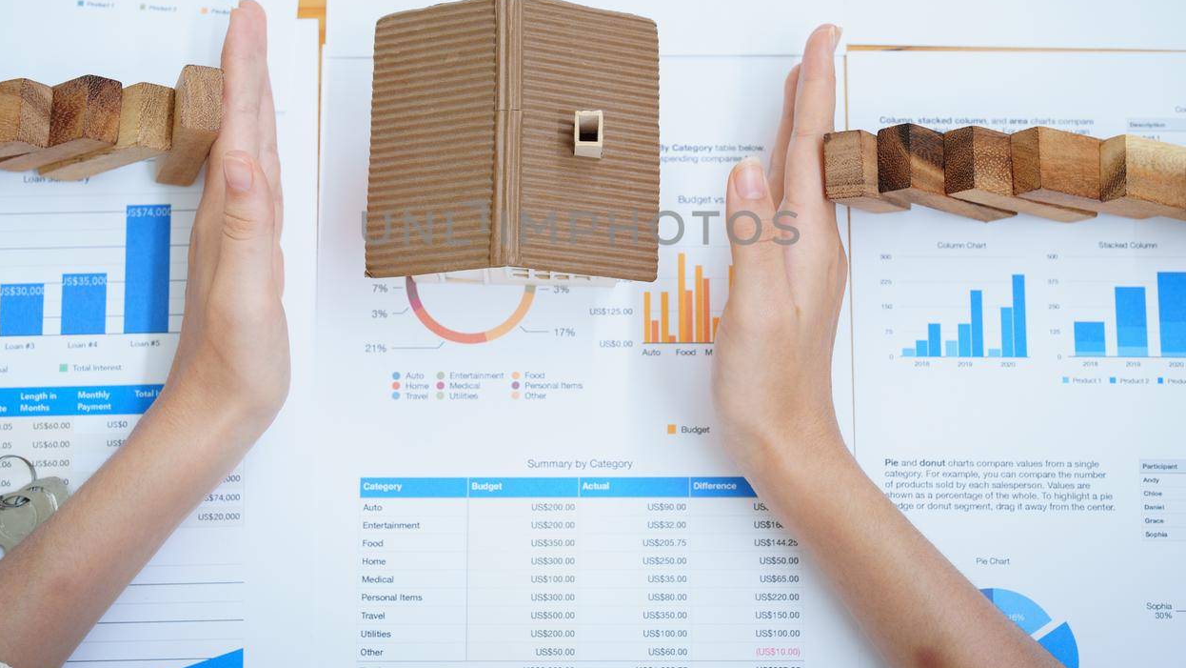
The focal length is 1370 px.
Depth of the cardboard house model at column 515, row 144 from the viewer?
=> Approx. 0.485 metres
